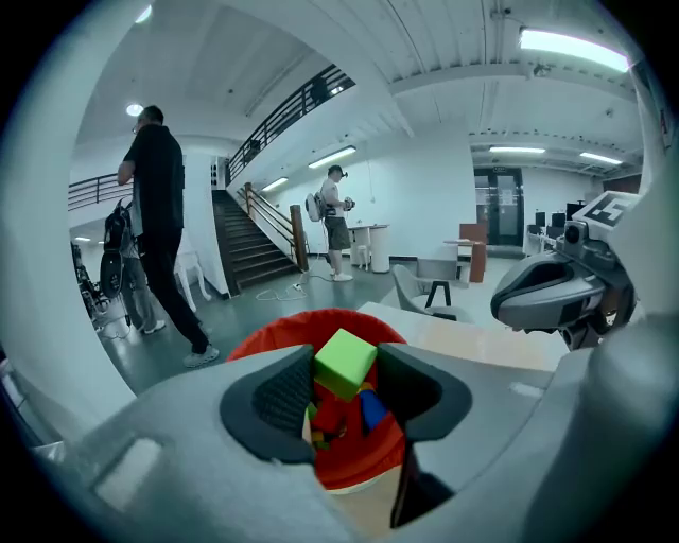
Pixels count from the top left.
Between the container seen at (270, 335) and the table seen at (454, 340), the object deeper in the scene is the table.
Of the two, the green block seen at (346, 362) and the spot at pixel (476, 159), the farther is the spot at pixel (476, 159).
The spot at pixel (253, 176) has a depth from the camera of 12 ft.
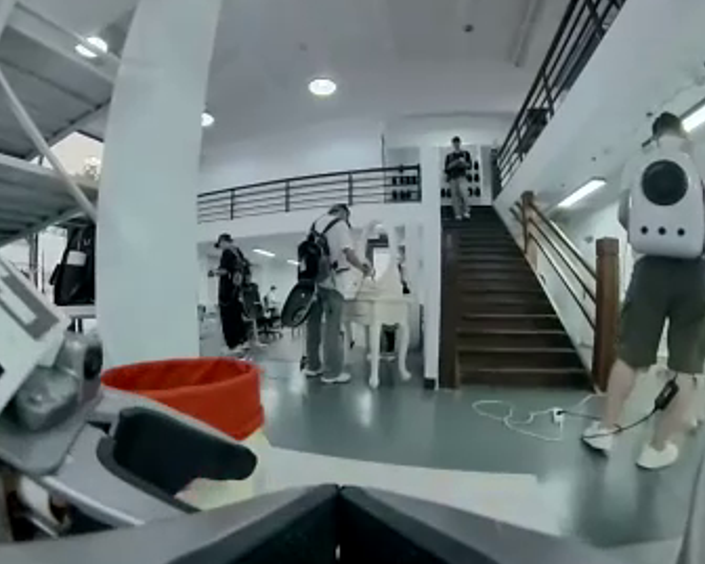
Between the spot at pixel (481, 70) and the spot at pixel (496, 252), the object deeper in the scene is the spot at pixel (481, 70).
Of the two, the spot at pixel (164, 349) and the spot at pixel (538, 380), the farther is the spot at pixel (538, 380).
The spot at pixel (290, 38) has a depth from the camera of 16 ft.
